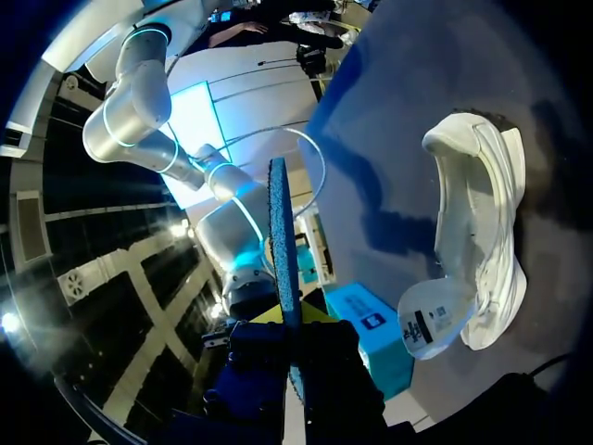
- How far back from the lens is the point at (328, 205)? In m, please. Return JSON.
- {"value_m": 0.797}
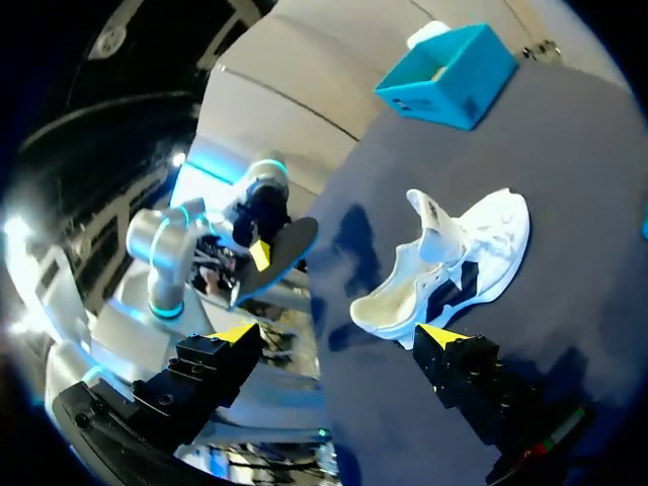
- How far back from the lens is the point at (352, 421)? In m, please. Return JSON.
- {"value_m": 0.313}
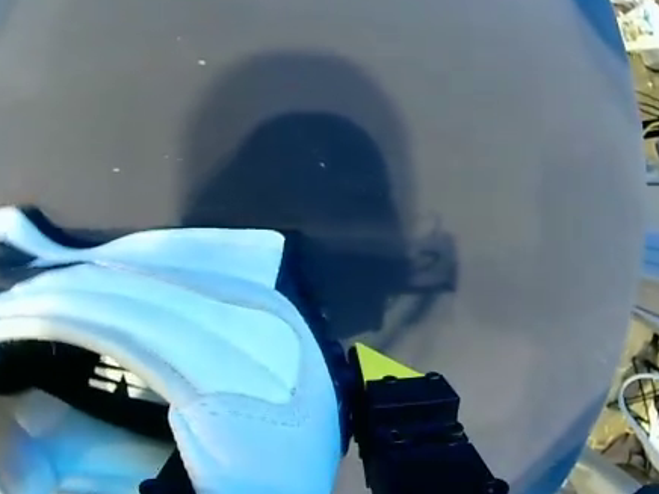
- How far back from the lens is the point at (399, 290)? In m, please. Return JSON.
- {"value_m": 0.148}
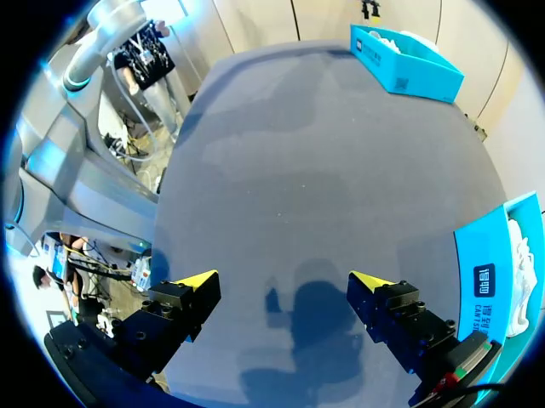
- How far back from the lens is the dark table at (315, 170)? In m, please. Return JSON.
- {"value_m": 0.321}
